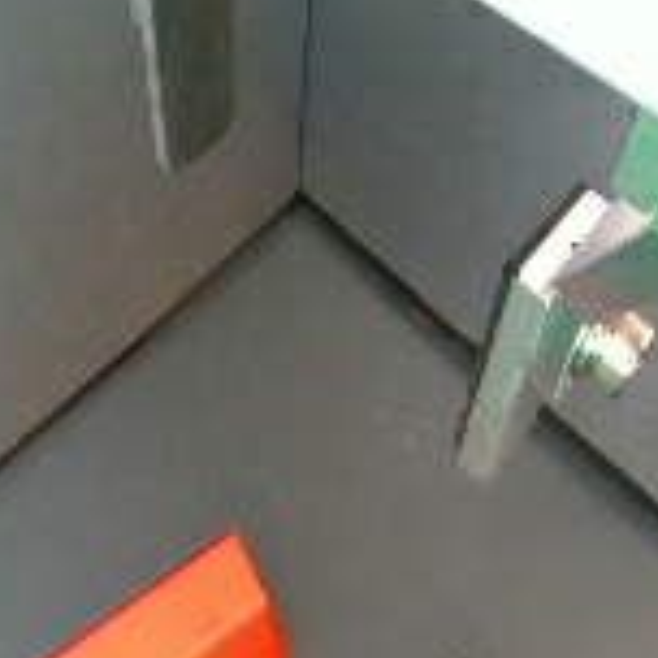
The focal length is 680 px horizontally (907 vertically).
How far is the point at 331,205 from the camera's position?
0.404 metres

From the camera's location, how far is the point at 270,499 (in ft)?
1.046

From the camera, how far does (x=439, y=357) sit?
14.43 inches

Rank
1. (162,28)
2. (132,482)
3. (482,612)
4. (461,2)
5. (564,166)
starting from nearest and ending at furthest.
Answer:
1. (162,28)
2. (482,612)
3. (132,482)
4. (564,166)
5. (461,2)

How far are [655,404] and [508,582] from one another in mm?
92

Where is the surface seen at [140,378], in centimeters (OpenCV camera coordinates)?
(-9.9, 2.0, 35.0)

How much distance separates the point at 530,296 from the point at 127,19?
0.982 feet

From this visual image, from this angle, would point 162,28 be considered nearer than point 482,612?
Yes

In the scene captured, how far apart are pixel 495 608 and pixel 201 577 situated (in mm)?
133

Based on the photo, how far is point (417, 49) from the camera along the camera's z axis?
383 mm

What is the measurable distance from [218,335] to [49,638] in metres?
0.145

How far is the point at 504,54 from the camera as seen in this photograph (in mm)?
361

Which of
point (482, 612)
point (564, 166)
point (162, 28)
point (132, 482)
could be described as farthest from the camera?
point (564, 166)

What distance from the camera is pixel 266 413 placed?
34.3 centimetres

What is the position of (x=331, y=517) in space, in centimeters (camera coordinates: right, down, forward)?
(0.1, 6.7, 31.5)

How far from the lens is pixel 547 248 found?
116mm

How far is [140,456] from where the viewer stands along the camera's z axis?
1.072 feet

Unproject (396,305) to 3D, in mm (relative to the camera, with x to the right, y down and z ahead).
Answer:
(37, -9, 383)

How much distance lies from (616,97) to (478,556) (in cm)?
17.6

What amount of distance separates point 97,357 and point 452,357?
0.186m

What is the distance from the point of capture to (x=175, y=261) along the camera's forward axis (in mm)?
366

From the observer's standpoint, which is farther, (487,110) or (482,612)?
(487,110)

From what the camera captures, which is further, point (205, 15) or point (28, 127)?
point (28, 127)
